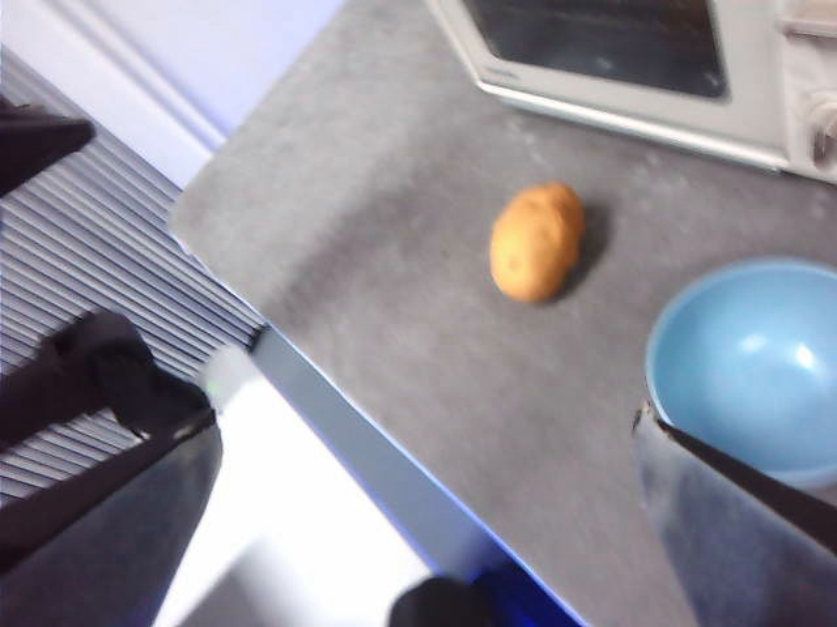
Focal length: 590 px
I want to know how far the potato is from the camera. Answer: 42.5cm.
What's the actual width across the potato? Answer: 6.8cm.
